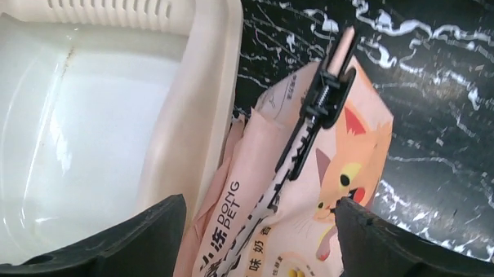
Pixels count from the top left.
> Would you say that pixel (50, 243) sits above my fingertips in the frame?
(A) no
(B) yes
(A) no
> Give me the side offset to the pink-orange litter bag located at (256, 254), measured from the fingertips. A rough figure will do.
left 2 mm
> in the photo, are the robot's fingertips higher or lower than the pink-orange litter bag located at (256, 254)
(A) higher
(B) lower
(A) higher
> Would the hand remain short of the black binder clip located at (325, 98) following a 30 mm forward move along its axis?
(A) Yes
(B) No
(A) Yes
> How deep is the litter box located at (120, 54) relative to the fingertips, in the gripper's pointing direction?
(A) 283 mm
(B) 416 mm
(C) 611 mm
(A) 283 mm
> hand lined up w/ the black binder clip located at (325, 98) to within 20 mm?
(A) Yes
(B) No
(B) No
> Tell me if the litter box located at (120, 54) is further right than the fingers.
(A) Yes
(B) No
(B) No
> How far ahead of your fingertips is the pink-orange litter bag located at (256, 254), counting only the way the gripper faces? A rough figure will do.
10 mm
